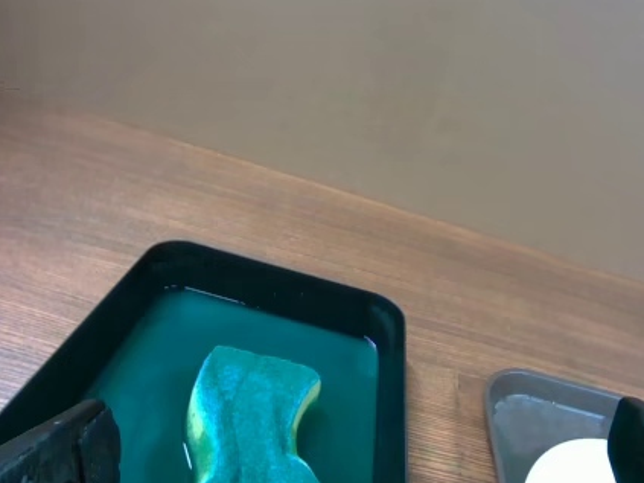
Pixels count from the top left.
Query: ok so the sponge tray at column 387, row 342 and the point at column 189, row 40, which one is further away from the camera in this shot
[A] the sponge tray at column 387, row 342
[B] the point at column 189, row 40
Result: [B]
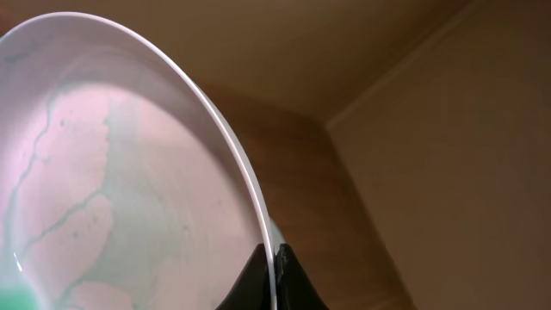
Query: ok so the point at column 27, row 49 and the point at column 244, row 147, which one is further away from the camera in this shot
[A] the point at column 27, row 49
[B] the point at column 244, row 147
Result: [B]
